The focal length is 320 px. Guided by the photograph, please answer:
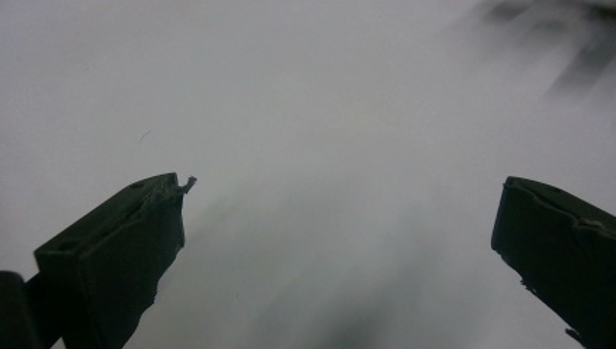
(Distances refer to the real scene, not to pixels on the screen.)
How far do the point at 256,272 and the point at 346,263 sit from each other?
4.1 centimetres

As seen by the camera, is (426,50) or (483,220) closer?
(483,220)

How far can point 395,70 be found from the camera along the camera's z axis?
22.7 centimetres

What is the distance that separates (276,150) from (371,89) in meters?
0.082

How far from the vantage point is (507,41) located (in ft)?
0.834

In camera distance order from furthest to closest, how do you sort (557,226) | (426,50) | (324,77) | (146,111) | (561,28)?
1. (561,28)
2. (426,50)
3. (324,77)
4. (146,111)
5. (557,226)

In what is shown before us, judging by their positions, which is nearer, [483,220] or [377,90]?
[483,220]

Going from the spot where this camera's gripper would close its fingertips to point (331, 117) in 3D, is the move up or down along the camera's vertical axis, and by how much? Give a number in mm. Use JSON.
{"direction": "up", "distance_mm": 44}

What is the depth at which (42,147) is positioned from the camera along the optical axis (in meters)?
0.175

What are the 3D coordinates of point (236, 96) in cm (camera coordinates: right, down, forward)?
(-4.7, -5.1, 20.5)

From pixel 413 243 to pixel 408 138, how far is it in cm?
6.8

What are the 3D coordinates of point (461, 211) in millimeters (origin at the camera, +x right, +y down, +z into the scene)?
(80, 19, 164)

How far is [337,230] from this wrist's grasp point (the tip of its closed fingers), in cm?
4.6

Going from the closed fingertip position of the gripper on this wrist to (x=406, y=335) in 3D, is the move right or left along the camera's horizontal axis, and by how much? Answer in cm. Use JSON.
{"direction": "right", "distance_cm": 3.1}

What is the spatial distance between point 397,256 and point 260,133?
0.102m

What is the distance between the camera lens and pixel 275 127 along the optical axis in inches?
7.52

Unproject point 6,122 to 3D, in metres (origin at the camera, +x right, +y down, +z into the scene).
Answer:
(-0.177, -0.031, 0.184)

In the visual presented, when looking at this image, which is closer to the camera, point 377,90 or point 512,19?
point 377,90

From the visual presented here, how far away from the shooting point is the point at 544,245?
7.1 centimetres

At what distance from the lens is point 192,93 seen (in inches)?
8.06

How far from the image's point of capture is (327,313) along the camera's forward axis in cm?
13.3

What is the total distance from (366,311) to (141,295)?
9.4 cm

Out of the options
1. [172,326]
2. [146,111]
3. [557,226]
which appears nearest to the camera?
[557,226]

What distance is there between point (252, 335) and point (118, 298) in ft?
0.250

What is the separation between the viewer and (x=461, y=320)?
13.4 centimetres

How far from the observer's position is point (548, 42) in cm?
25.6

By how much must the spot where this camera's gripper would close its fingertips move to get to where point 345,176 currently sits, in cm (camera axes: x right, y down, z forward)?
(1.1, -0.6, 5.9)
